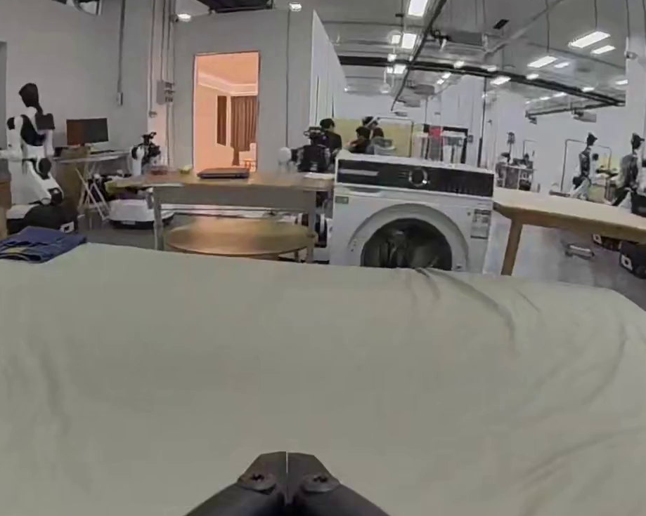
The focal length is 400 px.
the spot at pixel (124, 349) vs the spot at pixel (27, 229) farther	The spot at pixel (27, 229)
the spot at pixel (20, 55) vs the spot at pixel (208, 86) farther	The spot at pixel (208, 86)
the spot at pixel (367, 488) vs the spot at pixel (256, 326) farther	The spot at pixel (256, 326)
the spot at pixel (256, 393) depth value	50.0 centimeters
